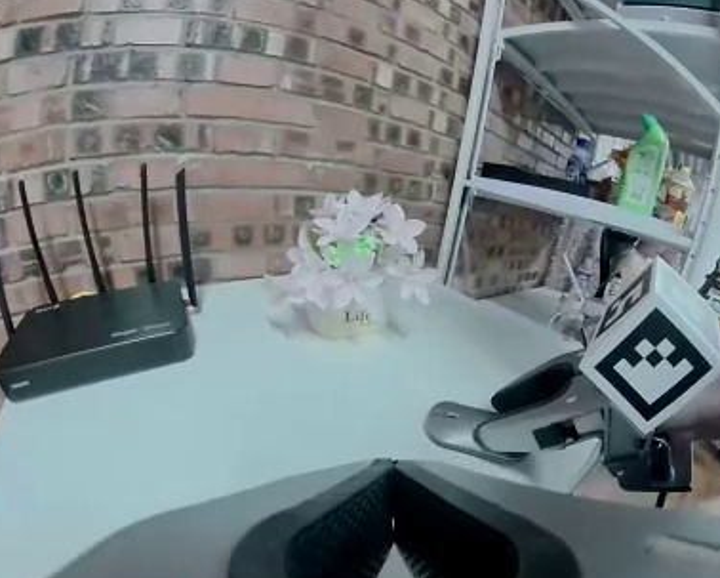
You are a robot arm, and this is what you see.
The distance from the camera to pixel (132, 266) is 46.1 cm.
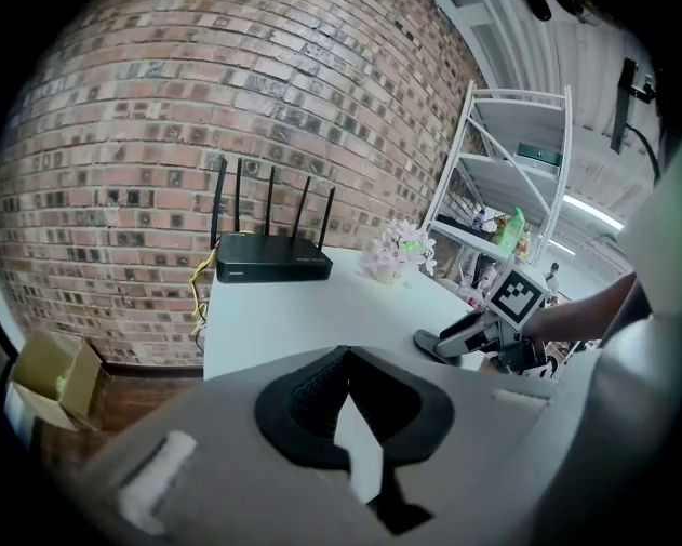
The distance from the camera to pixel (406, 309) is 39.9 cm.
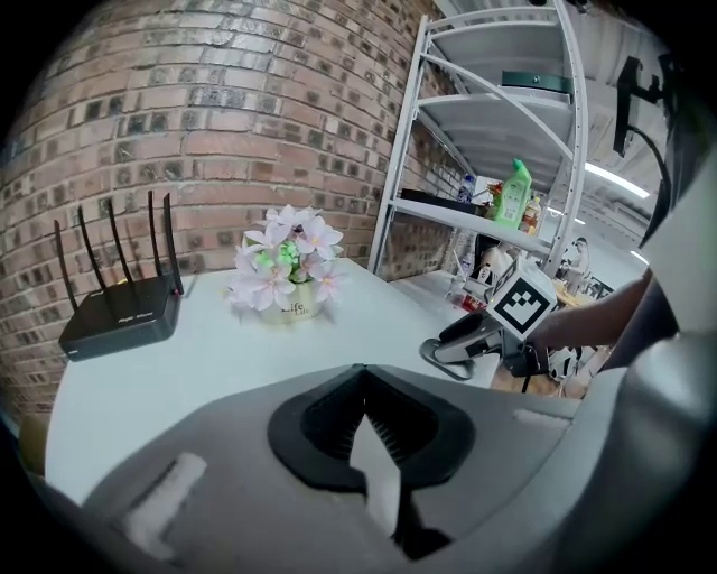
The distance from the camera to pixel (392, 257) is 90.4 cm.
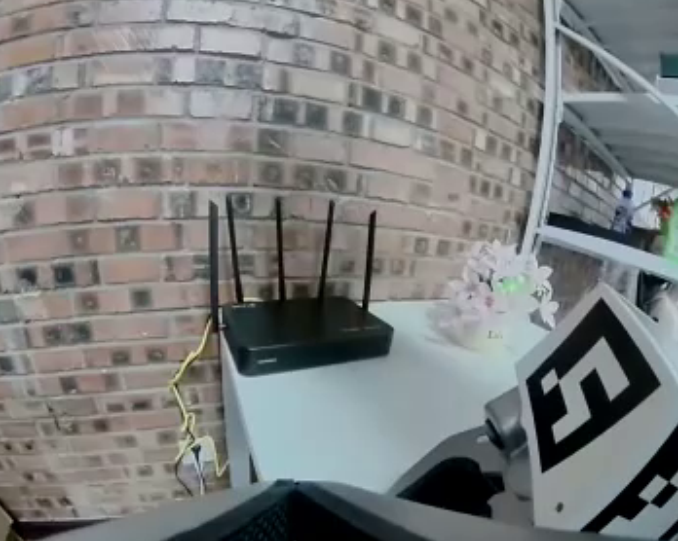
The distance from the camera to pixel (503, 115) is 80.5 cm.
